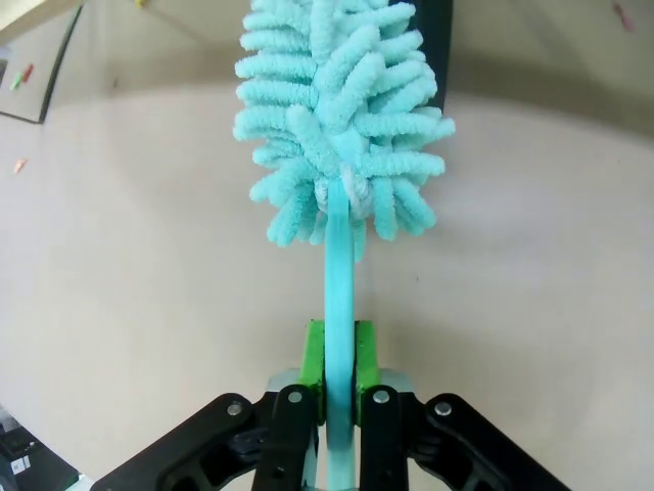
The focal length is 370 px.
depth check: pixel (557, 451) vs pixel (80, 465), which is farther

Pixel (80, 465).

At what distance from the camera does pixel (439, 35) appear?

198 mm.

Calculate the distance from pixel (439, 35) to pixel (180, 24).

214 mm.

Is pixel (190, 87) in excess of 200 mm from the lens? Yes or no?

Yes.

